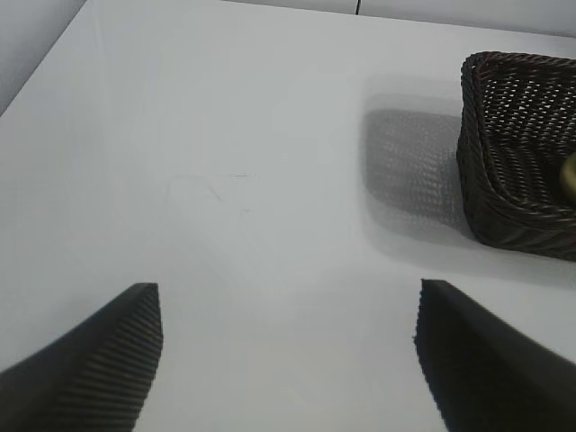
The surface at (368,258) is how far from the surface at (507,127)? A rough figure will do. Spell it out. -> two hundred twenty-two millimetres
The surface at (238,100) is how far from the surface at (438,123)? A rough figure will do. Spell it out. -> two hundred thirty-two millimetres
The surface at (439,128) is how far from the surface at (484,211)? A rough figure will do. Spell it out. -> one hundred seventy millimetres
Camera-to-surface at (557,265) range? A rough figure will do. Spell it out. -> four hundred twenty-three millimetres
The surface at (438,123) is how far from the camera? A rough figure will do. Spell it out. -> five hundred thirty-five millimetres
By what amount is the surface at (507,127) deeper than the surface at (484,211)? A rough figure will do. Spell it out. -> one hundred six millimetres
